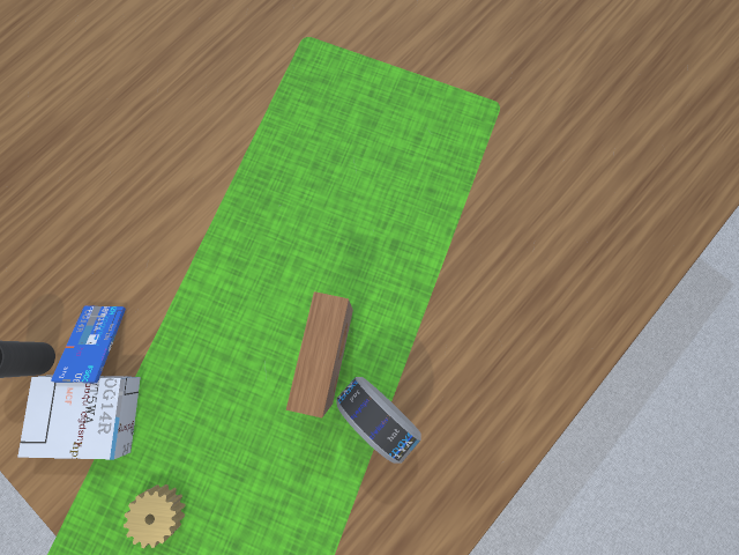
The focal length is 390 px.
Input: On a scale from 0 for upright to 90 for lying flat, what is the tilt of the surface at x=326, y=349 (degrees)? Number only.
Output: 90
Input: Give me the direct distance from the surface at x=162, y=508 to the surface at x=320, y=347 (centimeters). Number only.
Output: 23.4
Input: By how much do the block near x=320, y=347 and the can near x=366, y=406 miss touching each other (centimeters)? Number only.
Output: 0.6
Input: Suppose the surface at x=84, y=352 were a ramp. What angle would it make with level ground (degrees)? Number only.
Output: 21
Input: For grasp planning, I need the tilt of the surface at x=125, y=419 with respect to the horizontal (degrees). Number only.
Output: 89
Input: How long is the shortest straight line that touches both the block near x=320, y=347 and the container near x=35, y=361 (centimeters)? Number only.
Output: 27.9
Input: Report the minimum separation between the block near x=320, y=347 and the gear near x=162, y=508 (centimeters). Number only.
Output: 15.7
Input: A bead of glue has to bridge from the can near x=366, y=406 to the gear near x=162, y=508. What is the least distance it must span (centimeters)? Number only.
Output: 19.0
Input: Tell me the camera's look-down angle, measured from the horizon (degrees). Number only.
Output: 79
